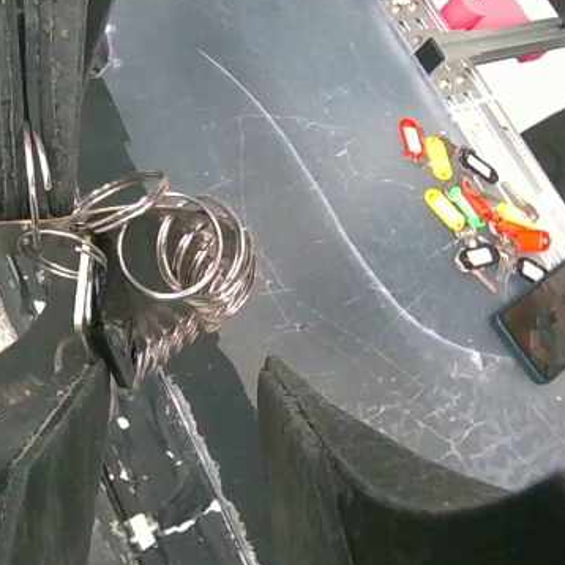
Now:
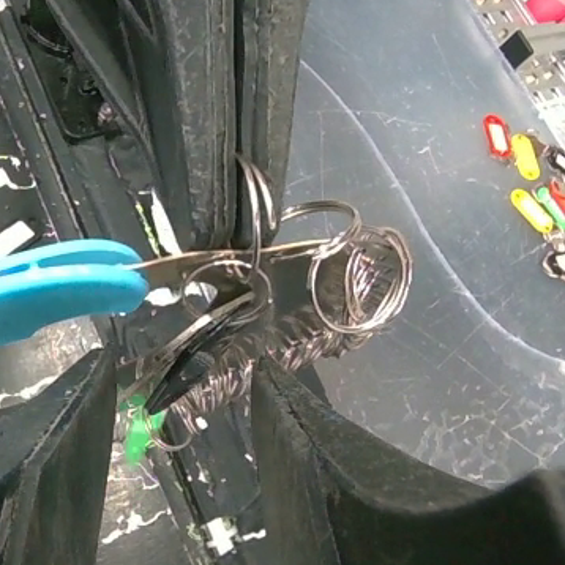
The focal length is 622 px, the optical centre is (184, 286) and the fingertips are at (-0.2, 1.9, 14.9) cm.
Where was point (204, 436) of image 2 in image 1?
[125, 435]
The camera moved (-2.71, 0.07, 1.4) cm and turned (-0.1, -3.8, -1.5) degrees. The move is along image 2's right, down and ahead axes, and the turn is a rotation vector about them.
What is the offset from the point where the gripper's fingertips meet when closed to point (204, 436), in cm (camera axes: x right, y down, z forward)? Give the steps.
Same point in image 1: (125, 435)
Lens distortion: small
With the camera's turn undone = (125, 435) rotated by (0.1, 3.8, 1.5) degrees = (163, 432)
Shift in x = 163 - 204 = -41 px
Pixels from centre = 163 - 184 = -21 px
Depth = (focal length * move right - pixels from centre * move ahead) / shift = (622 * (-2.71) - (-21) * 1.4) / (-41) = (-1685.62 - (-29.4)) / (-41) = -1656.22 / (-41) = 40.4 cm
Right of the camera = (x - centre x) * depth / focal length = (204 - 184) * 40.4 / 622 = 1.3 cm
Down from the camera = (y - centre y) * depth / focal length = (436 - 286) * 40.4 / 622 = 9.7 cm
From the fingertips = (right, down, depth) - fingertips = (1.3, 9.7, 40.4) - (-0.2, 1.9, 14.9) = (1.5, 7.8, 25.5) cm
If I closed now, would that point be between the fingertips? no
